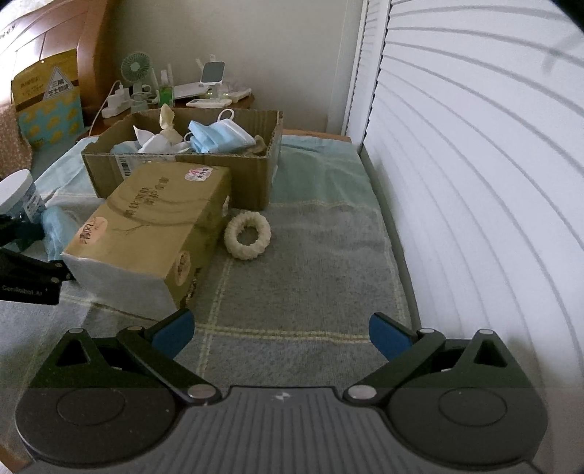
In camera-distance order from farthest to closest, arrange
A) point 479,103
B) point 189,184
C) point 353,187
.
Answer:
point 353,187 > point 189,184 > point 479,103

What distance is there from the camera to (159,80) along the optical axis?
2.565 ft

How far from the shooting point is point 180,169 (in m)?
0.22

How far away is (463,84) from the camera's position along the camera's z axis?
5.86 inches

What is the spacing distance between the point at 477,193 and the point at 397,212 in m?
0.14

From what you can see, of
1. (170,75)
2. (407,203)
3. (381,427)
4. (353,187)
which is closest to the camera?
(381,427)

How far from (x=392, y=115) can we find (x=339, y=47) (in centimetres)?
62.4

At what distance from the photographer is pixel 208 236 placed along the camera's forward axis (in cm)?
20.9

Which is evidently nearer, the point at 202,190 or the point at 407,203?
the point at 202,190

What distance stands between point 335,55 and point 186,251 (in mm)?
892

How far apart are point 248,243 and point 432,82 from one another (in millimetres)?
240

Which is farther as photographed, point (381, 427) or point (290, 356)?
point (290, 356)

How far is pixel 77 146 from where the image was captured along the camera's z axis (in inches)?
16.02

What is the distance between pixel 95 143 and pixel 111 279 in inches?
8.47

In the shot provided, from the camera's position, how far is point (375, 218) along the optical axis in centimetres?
27.9

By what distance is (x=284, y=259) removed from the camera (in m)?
0.23

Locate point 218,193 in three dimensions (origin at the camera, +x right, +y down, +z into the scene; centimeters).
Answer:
(-5.5, -4.7, 21.3)

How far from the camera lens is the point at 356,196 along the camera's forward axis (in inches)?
11.99

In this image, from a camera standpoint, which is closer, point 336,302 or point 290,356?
point 290,356

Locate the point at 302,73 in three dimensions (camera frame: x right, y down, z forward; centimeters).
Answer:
(5.5, -60.7, 78.9)

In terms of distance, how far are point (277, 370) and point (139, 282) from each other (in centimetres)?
10.4

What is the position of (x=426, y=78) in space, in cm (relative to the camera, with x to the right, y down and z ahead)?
(14.3, -17.6, 21.0)

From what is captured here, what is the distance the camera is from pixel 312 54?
2.410 feet
